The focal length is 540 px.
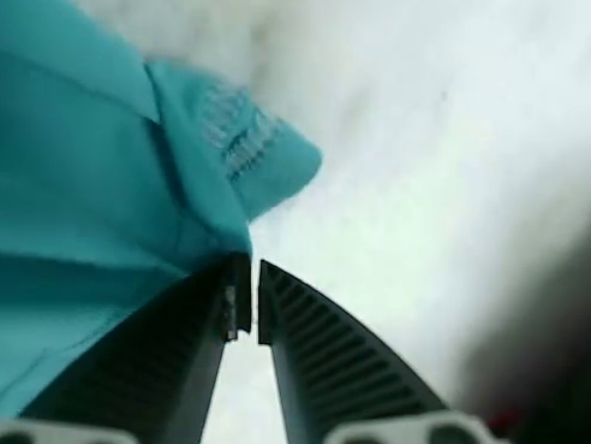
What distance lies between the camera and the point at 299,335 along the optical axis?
106 millimetres

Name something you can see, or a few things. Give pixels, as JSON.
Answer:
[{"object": "teal shirt", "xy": [29, 149]}]

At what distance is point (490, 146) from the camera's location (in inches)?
4.73

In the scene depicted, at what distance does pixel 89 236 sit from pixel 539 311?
11.4 cm

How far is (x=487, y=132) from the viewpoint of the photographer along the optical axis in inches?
4.68

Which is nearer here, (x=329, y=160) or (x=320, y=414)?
(x=320, y=414)

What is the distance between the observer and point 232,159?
11.9 centimetres

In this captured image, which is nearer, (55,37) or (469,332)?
(55,37)

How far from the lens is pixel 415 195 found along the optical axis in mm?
127

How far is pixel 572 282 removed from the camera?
0.137m

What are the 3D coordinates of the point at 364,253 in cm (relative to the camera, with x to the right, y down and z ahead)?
(1.7, 0.8, 13.5)

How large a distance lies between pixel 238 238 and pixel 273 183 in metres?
0.017

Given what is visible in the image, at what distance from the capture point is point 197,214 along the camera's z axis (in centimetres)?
12.7

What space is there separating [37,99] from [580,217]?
125 mm

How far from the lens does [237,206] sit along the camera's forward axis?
12.4cm

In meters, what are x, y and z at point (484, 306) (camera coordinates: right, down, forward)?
(0.048, 0.021, 0.142)

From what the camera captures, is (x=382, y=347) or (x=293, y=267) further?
(x=293, y=267)

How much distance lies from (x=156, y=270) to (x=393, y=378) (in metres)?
0.067
